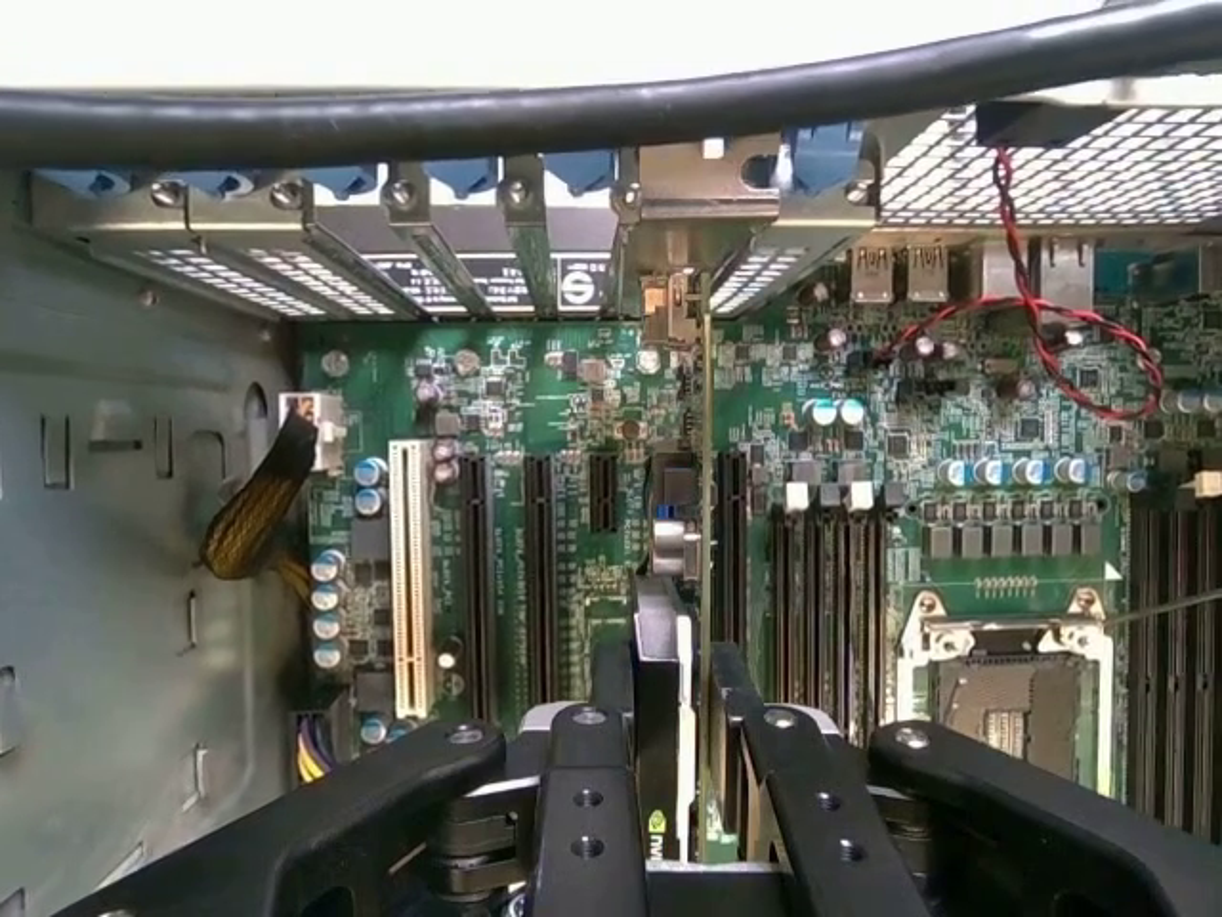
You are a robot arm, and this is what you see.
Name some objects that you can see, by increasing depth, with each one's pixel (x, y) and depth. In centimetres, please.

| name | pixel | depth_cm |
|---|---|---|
| thick black cable | [239, 541] | 17.5 |
| green motherboard | [854, 490] | 23.1 |

